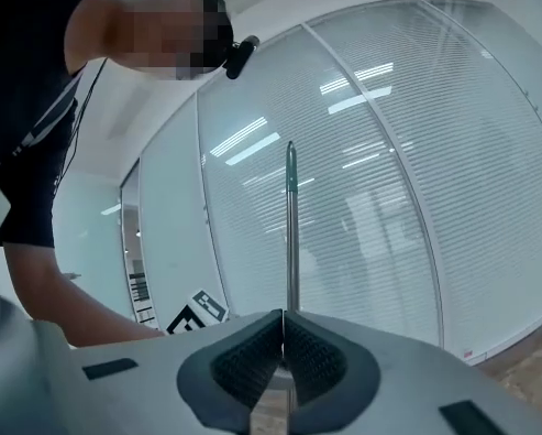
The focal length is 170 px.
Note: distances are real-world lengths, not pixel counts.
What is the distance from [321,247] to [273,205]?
30.2 cm

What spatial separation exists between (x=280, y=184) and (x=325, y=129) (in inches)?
13.36

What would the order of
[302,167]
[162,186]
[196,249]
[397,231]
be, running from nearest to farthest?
1. [397,231]
2. [302,167]
3. [196,249]
4. [162,186]

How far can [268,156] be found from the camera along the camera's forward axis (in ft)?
2.737

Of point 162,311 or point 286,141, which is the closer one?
point 286,141

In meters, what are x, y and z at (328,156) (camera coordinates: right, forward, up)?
(0.252, 0.695, 0.273)

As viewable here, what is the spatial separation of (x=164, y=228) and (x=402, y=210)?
5.060 ft

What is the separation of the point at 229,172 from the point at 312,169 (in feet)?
1.601

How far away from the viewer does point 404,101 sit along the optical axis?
1.745ft

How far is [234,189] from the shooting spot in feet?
3.002

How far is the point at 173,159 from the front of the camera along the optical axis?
4.135 feet

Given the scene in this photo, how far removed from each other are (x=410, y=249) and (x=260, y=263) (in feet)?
2.201

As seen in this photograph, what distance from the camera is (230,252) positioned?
89.4 centimetres

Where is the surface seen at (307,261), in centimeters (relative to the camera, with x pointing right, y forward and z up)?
(15.9, 70.0, -19.3)

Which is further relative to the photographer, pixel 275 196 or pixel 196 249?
pixel 196 249

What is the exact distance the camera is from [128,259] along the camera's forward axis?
2253 mm

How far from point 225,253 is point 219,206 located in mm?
277

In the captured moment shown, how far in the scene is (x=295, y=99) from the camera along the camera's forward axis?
0.792 metres

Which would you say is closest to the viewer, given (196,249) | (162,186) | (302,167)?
(302,167)

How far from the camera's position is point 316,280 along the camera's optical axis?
67.4cm

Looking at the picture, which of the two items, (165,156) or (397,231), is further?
(165,156)

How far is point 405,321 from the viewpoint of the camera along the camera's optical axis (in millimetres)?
477

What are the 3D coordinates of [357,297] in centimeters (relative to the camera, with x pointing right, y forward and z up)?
(35.4, 58.4, -32.8)
